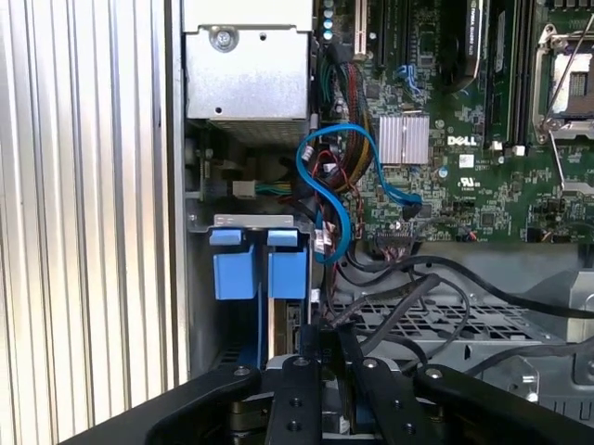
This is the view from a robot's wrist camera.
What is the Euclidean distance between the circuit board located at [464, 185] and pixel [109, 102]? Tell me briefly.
They're about 34.0 cm apart.
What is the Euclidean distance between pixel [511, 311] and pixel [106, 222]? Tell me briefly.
They're about 38.9 cm apart.
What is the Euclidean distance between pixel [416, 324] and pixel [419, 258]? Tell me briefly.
They're about 6.5 cm apart.
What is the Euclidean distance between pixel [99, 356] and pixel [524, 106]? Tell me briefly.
They're about 45.9 cm apart.
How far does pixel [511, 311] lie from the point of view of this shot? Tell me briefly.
33.2 cm from the camera.
